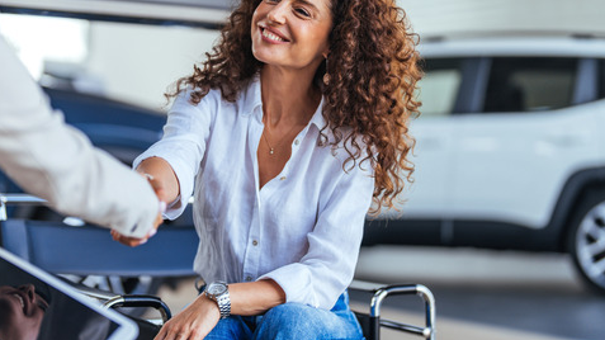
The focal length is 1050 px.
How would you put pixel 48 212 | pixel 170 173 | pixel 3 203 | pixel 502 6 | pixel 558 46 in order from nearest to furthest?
pixel 170 173 < pixel 3 203 < pixel 48 212 < pixel 558 46 < pixel 502 6

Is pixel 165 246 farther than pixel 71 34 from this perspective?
No

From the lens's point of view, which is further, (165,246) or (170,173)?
(165,246)

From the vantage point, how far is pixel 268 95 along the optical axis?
206cm

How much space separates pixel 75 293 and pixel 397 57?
1011 mm

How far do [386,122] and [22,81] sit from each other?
1.10m

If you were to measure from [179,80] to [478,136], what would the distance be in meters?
3.71

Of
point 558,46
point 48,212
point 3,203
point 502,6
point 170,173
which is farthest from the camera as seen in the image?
point 502,6

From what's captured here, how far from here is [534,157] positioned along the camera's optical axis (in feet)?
18.1

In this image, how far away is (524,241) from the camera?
556 cm

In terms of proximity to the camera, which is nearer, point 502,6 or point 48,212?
point 48,212

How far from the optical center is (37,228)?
7.91 ft

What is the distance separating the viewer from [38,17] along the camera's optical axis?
2.95 m

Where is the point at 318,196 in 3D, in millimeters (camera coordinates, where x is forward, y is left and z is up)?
(1953, -31, -48)

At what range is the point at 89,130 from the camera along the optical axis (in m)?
3.43

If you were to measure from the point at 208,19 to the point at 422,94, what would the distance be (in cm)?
280

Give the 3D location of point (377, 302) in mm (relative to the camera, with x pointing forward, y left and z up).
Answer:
(2080, -148, -263)

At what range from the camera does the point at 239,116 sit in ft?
6.62

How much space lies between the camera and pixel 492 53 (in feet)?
18.6

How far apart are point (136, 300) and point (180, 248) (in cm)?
71

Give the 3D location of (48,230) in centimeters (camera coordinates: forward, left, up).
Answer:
(243, 59, -14)

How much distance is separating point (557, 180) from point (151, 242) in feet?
11.1

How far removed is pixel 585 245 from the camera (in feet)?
18.1
